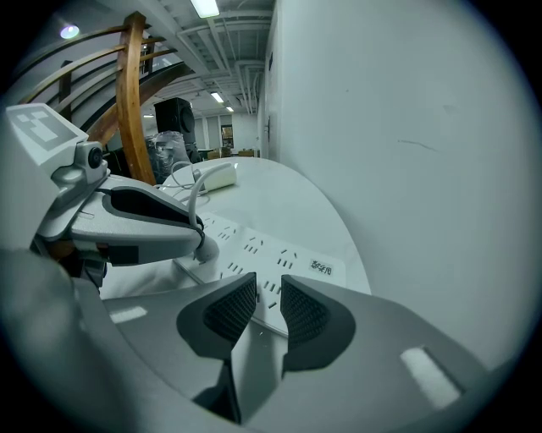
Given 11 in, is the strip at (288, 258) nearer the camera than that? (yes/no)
yes

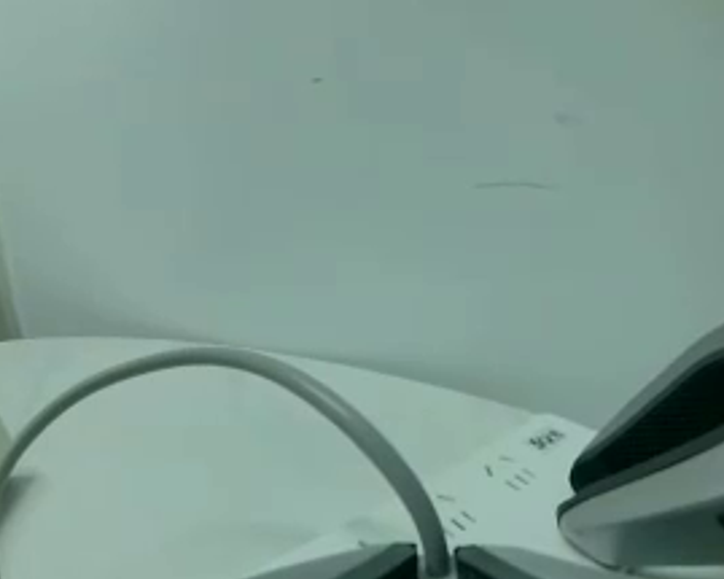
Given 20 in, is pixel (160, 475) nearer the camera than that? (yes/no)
yes

